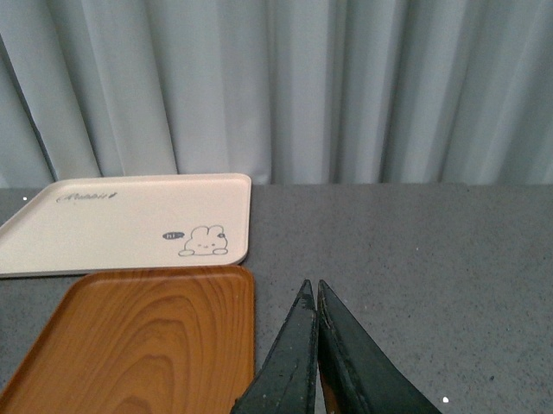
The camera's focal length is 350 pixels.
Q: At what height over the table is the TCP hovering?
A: 9.1 inches
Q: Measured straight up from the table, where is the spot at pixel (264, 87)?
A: 7.1 inches
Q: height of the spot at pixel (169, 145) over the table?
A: 3.2 inches
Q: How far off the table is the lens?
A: 11.9 inches
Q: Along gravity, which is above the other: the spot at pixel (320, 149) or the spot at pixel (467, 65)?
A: the spot at pixel (467, 65)
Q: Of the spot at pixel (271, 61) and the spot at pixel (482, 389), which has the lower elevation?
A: the spot at pixel (482, 389)
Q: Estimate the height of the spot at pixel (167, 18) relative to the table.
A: 11.2 inches
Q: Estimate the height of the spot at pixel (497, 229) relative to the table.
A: 0.0 inches
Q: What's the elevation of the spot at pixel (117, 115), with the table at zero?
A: 5.7 inches
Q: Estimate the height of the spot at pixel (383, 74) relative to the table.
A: 7.8 inches
